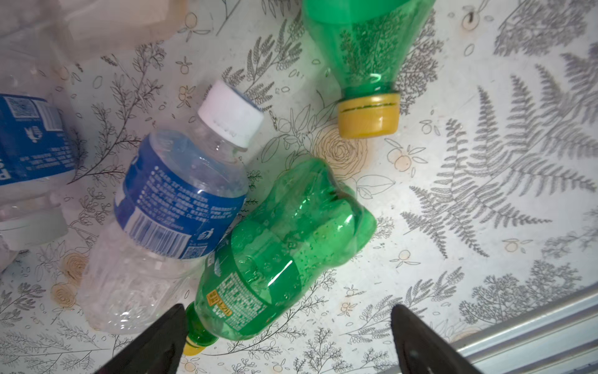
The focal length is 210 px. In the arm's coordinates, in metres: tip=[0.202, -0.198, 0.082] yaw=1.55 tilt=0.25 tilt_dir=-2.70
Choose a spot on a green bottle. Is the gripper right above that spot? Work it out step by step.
Green bottle: pixel (285, 239)
Spot straight below the gripper: (292, 289)
Error right in the image ≈ -0.005 m
Error up in the image ≈ 0.026 m
Image right, in the arm's axes = (cos(yaw), sin(yaw)) = (cos(1.55), sin(1.55)) = (0.021, 1.000)
Image up, in the arm's axes = (-sin(yaw), cos(yaw)) = (-1.000, 0.021)
Move = error right * image right + error up * image up = -0.005 * (0.021, 1.000) + 0.026 * (-1.000, 0.021) = (-0.026, -0.004) m
Goal = tip + move = (0.202, -0.198) + (-0.026, -0.004) = (0.176, -0.202) m
Length of the move = sqrt((-0.026)^2 + (-0.004)^2) = 0.026 m
Lined up (within 0.02 m)? 0.026 >= 0.02, so no
